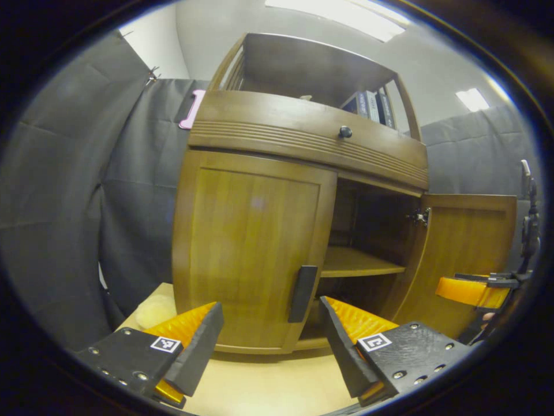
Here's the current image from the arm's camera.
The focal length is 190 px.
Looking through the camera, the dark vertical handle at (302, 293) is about 32.7 centimetres away.
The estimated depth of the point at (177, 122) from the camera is 80.2 centimetres.
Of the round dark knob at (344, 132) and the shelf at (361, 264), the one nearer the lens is the round dark knob.
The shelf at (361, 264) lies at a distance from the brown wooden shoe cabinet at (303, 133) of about 38.9 centimetres.
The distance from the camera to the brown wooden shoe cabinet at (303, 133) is 33.3 centimetres.
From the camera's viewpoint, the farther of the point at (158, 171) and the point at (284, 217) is the point at (158, 171).
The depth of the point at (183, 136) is 82.4 centimetres.
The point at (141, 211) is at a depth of 74.1 centimetres.
